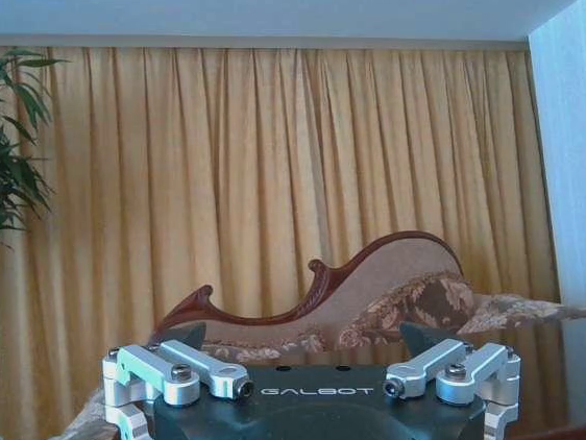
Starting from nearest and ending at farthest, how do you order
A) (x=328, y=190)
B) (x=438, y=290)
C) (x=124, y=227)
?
(x=438, y=290) → (x=124, y=227) → (x=328, y=190)

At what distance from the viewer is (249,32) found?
2398mm

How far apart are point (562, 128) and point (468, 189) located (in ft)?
2.213

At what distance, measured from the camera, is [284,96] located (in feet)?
8.810

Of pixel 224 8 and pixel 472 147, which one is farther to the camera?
pixel 472 147

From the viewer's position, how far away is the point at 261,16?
2.218m

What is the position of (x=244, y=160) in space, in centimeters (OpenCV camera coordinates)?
(-30.7, -37.6, 259.8)

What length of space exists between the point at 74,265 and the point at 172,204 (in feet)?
2.153

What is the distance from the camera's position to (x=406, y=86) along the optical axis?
2.897 meters

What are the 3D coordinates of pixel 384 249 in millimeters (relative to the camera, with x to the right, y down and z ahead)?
(473, 155, 2147)

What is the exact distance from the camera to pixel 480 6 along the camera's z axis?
2.280 m

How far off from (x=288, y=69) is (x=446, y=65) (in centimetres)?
117.1

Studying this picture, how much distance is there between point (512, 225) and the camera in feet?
9.702

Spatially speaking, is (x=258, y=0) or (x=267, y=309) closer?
(x=258, y=0)

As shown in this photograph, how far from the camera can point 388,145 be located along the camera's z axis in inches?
111.61

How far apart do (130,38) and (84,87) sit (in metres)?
0.399

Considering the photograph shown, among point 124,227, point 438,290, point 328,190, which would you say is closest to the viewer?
point 438,290

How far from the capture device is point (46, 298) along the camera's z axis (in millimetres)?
2274

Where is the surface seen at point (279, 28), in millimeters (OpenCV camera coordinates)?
(-76, -1088, 2368)

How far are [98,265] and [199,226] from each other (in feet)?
2.045

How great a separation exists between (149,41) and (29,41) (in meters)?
0.661

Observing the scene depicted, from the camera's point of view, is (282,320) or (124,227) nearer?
(282,320)

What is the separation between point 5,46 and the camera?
234.4 cm
